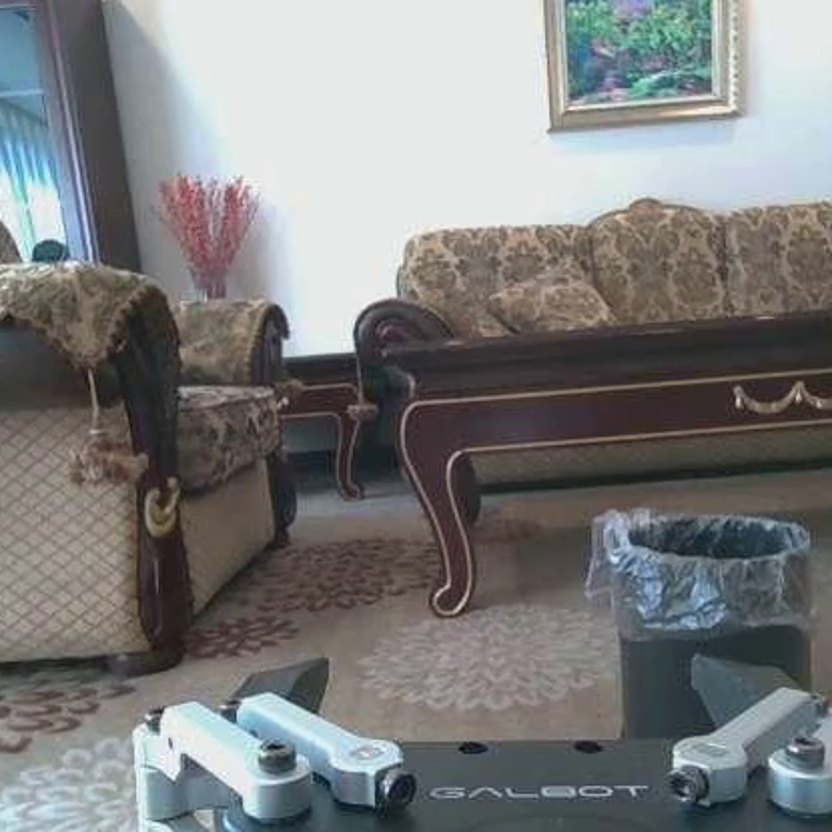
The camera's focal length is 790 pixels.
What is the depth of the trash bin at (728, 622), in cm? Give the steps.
True size ≈ 19.7 cm
Endpoints: (616, 624), (809, 621)
Size in pixels = √((809 - 616)² + (624 - 621)²) = 193 px
Distance from the camera = focal length × true size / size in pixels = 790 × 19.7 / 193 = 80.6 cm
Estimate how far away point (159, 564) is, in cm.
130.2
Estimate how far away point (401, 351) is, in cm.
132.6
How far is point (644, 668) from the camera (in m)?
0.88
